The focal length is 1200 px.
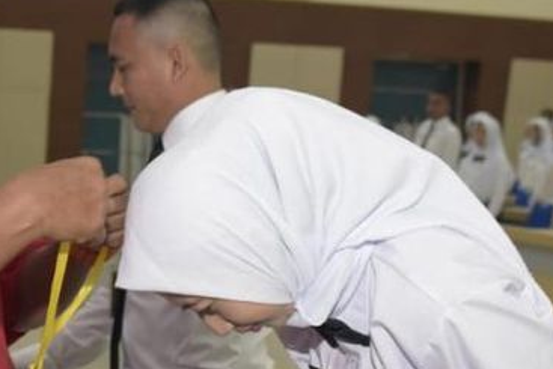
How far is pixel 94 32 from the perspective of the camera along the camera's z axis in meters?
13.3

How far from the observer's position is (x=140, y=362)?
248cm

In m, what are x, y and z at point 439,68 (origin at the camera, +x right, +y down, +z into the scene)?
(2.13, -1.51, 15.89)

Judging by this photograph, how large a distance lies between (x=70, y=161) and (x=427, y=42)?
13.8 meters

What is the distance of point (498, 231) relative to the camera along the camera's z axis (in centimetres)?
155

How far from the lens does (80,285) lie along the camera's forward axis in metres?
1.80

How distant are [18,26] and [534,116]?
6.80 meters

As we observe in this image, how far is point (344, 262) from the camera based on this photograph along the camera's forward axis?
4.83ft

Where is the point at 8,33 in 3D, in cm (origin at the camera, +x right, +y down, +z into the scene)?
(-289, -162, 1298)

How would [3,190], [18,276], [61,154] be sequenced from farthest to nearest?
[61,154]
[18,276]
[3,190]

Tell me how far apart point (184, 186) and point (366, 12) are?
43.7 feet

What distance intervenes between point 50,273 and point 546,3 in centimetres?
1448

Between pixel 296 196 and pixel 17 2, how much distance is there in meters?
12.0

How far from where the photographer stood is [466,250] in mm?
1455

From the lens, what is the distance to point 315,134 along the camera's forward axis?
4.82ft

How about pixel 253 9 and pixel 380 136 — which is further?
pixel 253 9

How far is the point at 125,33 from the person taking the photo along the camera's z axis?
97.8 inches

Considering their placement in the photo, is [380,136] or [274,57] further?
[274,57]

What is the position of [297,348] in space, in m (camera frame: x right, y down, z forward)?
(0.03, 0.23, 1.66)

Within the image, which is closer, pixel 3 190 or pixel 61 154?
pixel 3 190

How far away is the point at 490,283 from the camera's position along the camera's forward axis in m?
1.43

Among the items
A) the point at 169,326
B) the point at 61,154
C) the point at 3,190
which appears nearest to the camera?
the point at 3,190

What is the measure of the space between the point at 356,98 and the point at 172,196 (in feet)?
44.4
